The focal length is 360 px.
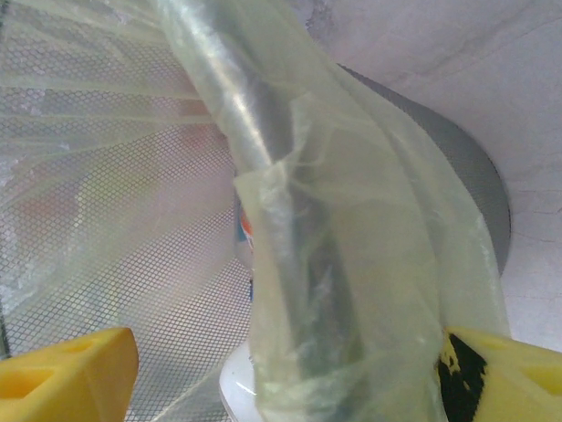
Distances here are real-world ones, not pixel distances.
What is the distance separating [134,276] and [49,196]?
0.279 ft

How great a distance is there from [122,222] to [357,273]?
0.243 m

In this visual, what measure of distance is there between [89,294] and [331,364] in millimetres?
243

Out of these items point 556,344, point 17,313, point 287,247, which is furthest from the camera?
point 556,344

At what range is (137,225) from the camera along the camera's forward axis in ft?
0.928

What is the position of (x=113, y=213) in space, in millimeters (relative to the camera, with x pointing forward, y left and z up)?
(268, 126, -2)

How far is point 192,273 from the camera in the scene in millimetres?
309

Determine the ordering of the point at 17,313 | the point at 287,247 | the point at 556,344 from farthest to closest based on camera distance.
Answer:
the point at 556,344
the point at 17,313
the point at 287,247

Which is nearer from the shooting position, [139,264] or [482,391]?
[482,391]

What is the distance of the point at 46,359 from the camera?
0.073 m

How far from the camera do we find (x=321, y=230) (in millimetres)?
69

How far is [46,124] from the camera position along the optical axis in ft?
0.695

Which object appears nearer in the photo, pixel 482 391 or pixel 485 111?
pixel 482 391

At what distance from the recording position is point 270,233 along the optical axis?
0.068 m

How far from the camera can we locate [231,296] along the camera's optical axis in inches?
12.65

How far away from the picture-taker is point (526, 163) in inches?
10.30

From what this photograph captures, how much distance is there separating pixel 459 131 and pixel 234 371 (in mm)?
242

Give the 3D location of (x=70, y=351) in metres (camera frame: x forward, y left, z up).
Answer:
(0.076, 0.045, -0.030)

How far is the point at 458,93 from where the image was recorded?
288mm

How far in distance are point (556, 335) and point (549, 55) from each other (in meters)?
0.200

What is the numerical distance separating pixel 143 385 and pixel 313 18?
1.207 ft

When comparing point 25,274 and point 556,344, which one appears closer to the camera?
point 25,274

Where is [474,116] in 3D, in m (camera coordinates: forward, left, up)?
(0.281, -0.153, 0.074)
